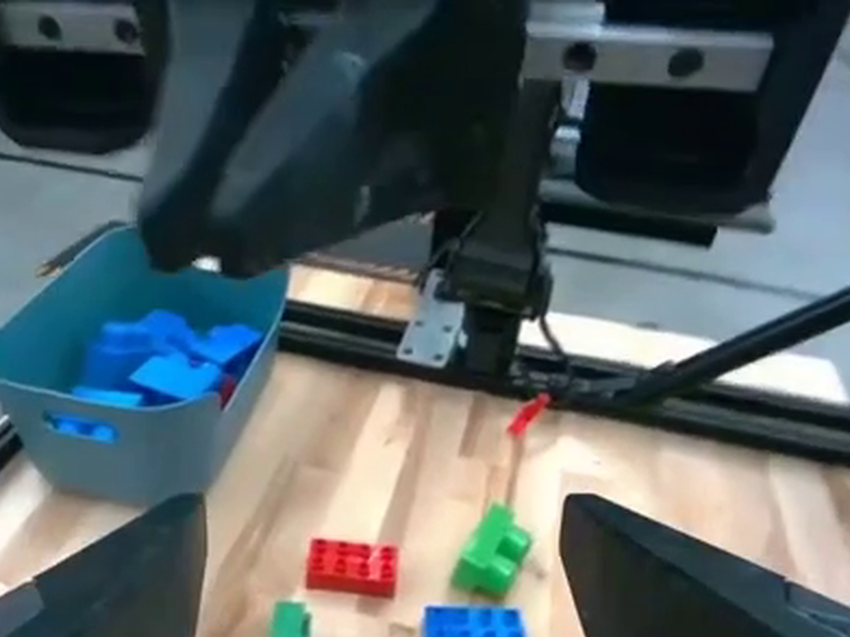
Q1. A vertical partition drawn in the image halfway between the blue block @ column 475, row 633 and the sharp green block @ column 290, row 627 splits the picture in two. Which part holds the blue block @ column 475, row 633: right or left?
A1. right

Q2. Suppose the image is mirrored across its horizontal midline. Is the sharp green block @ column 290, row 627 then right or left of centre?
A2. left

